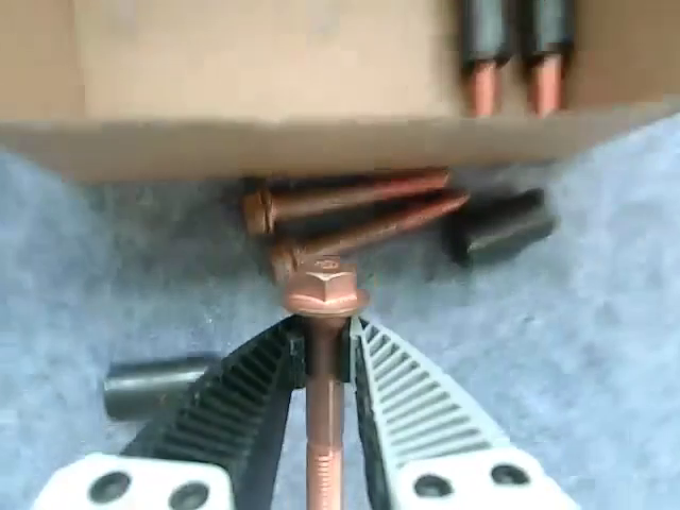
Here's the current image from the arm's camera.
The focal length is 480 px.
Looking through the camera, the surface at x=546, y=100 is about 17 centimetres away.
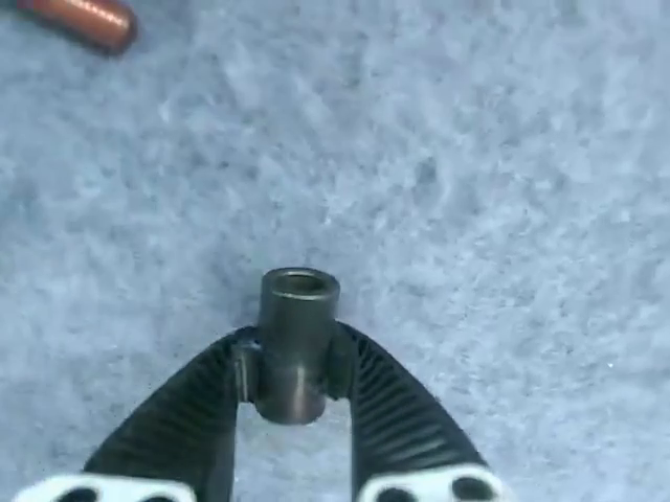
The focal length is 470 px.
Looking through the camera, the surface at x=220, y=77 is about 11 centimetres away.
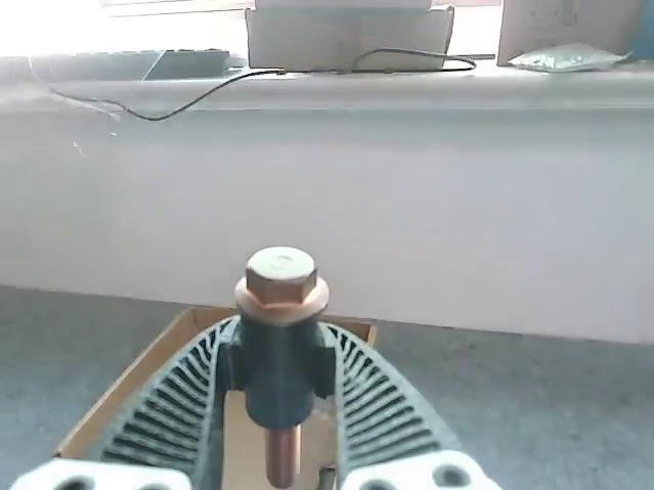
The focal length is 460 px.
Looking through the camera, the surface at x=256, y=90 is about 41 centimetres away.
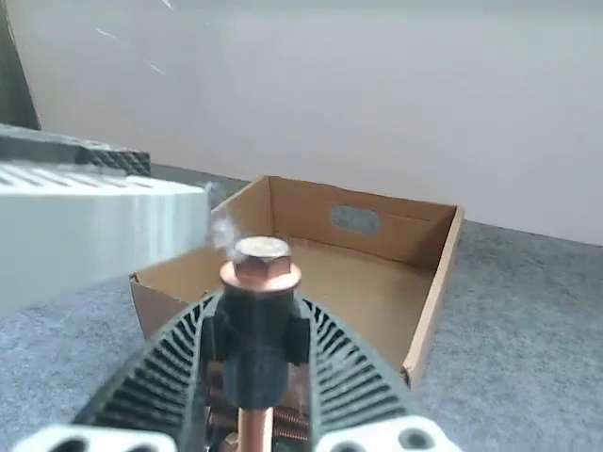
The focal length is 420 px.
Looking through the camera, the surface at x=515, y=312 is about 34 centimetres away.
